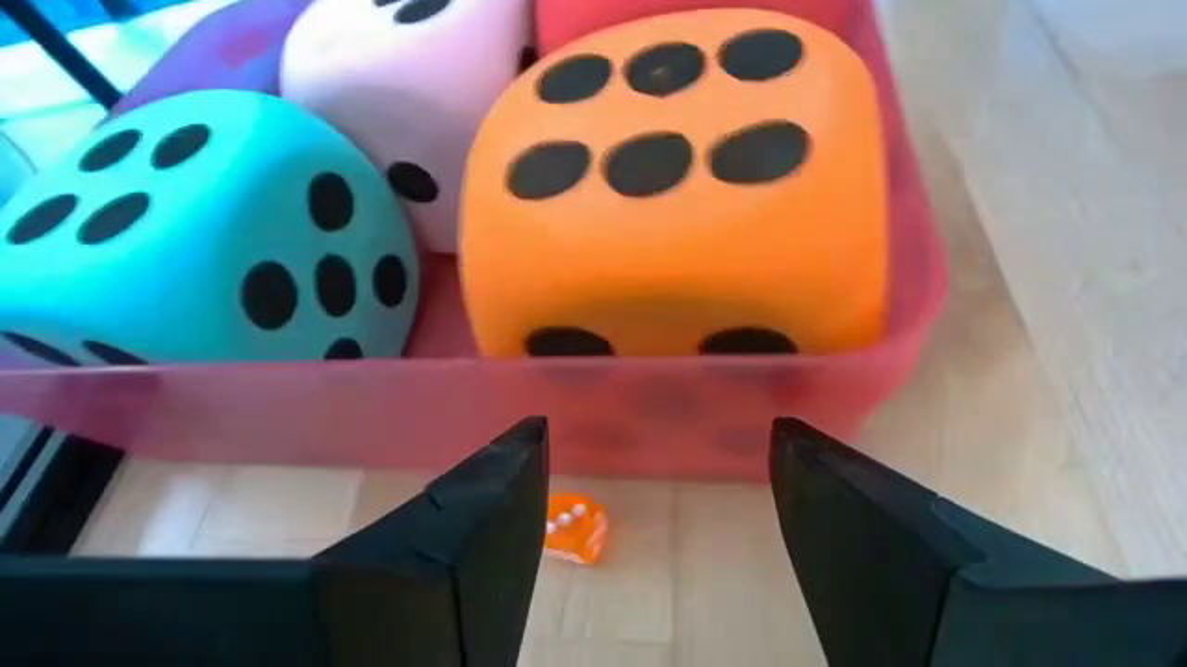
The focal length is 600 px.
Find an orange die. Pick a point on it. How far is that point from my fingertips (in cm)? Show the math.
Where the fingertips would meet: pixel (654, 444), depth ≈ 11.0 cm
Orange die: pixel (674, 197), depth ≈ 11.5 cm
Ahead = object depth − fingertip depth = 11.5 − 11.0 = 0.5 cm
Right of the fingertips ≈ 0.4 cm
Down from the fingertips ≈ -4.6 cm
Distance = √(ahead² + right² + down²) = √(0.5² + 0.4² + (-4.6)²) = 4.6 cm
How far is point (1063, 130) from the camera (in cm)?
21.0
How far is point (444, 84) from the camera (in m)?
0.175
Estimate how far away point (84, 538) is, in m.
0.203
